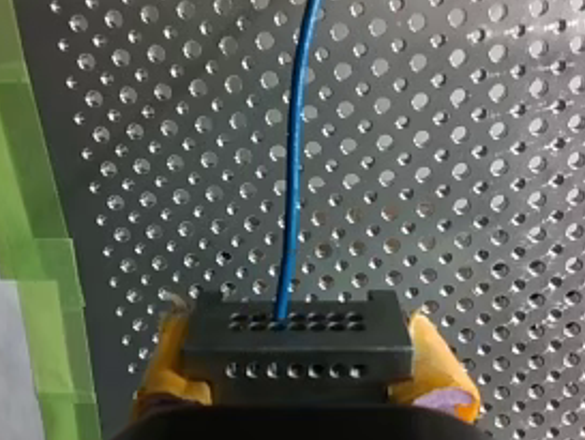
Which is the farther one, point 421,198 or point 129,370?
point 129,370

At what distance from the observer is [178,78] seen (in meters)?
0.358

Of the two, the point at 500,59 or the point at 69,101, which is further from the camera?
the point at 69,101

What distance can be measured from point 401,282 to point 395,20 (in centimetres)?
14.6

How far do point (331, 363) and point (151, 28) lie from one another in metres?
0.279

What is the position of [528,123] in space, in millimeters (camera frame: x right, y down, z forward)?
(125, -51, 349)

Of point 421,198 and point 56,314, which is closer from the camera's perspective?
point 421,198

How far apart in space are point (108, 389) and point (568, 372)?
0.289m

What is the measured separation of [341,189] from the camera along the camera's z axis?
1.206 ft

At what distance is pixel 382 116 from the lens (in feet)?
1.162

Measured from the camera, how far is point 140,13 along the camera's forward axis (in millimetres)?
350

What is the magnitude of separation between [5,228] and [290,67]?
0.651 feet

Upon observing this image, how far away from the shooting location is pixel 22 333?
41.3 cm

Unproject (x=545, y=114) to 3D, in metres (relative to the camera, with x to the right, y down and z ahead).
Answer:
(0.134, -0.055, 0.347)

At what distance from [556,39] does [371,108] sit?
98mm

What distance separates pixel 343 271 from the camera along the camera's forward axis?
1.251ft

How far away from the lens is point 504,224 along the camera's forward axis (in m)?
0.365

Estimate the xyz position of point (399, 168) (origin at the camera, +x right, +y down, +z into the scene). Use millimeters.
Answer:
(60, -29, 361)

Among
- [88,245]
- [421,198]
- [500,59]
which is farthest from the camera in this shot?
[88,245]

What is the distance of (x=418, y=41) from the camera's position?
0.342m

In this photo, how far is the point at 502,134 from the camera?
1.159 feet

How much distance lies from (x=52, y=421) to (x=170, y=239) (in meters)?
0.159

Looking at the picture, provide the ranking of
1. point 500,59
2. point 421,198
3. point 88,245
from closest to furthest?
point 500,59
point 421,198
point 88,245
